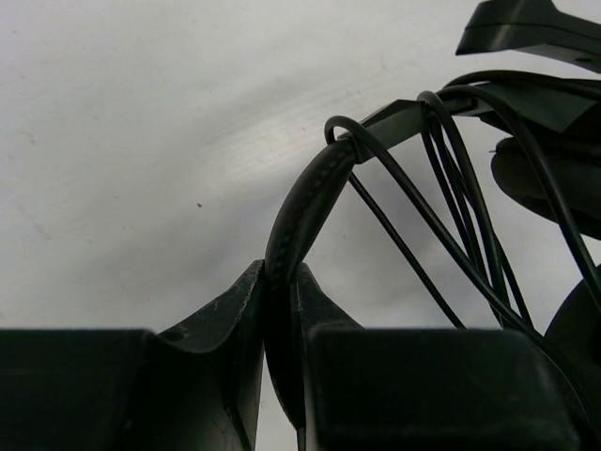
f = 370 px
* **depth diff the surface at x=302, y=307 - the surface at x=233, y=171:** -5.9 inches
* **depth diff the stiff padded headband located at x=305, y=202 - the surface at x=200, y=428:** 2.2 inches
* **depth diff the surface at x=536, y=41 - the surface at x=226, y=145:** -6.0 inches
